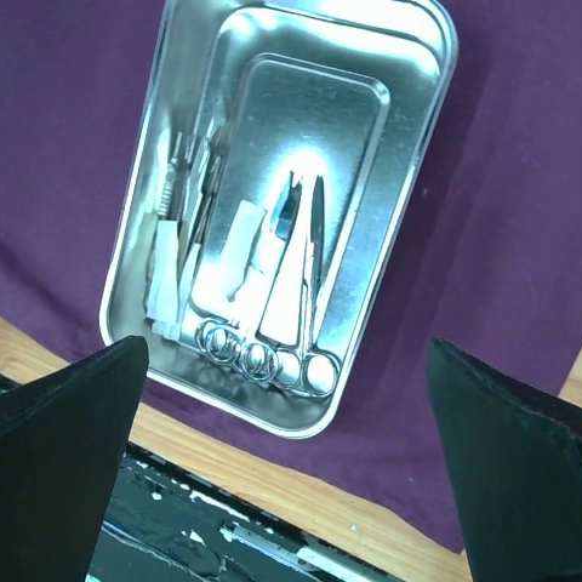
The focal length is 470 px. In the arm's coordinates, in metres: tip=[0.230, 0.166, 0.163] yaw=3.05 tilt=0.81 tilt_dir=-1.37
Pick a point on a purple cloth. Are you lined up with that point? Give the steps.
Purple cloth: pixel (570, 109)
Spot straight below the gripper: (363, 297)
Error right in the image ≈ 0.108 m
Error up in the image ≈ 0.103 m
Image right, in the arm's axes = (cos(yaw), sin(yaw)) = (cos(3.05), sin(3.05)) = (-0.996, 0.091)
Image up, in the arm's axes = (-sin(yaw), cos(yaw)) = (-0.091, -0.996)
Move = error right × image right + error up × image up = 0.108 × (-0.996, 0.091) + 0.103 × (-0.091, -0.996) = (-0.117, -0.093) m
Goal = tip + move = (0.230, 0.166) + (-0.117, -0.093) = (0.113, 0.073) m
Distance to move = √((-0.117)² + (-0.093)²) = 0.149 m
Lined up (within 0.02 m)? 0.149 ≥ 0.02, so no
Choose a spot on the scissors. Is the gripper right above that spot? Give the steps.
Scissors: pixel (314, 378)
Spot straight below the gripper: (363, 297)
Error right in the image ≈ -0.031 m
Error up in the image ≈ -0.054 m
Image right, in the arm's axes = (cos(yaw), sin(yaw)) = (cos(3.05), sin(3.05)) = (-0.996, 0.091)
Image up, in the arm's axes = (-sin(yaw), cos(yaw)) = (-0.091, -0.996)
Move = error right × image right + error up × image up = -0.031 × (-0.996, 0.091) + (-0.054) × (-0.091, -0.996) = (0.036, 0.051) m
Goal = tip + move = (0.230, 0.166) + (0.036, 0.051) = (0.266, 0.217) m
Distance to move = √(0.036² + 0.051²) = 0.062 m
Lined up (within 0.02 m)? 0.062 ≥ 0.02, so no
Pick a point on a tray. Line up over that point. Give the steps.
Tray: pixel (281, 100)
Spot straight below the gripper: (363, 297)
Error right in the image ≈ -0.051 m
Error up in the image ≈ 0.121 m
Image right, in the arm's axes = (cos(yaw), sin(yaw)) = (cos(3.05), sin(3.05)) = (-0.996, 0.091)
Image up, in the arm's axes = (-sin(yaw), cos(yaw)) = (-0.091, -0.996)
Move = error right × image right + error up × image up = -0.051 × (-0.996, 0.091) + 0.121 × (-0.091, -0.996) = (0.040, -0.125) m
Goal = tip + move = (0.230, 0.166) + (0.040, -0.125) = (0.270, 0.041) m
Distance to move = √(0.040² + (-0.125)²) = 0.131 m
Lined up before moving (within 0.02 m)? 0.131 ≥ 0.02, so no
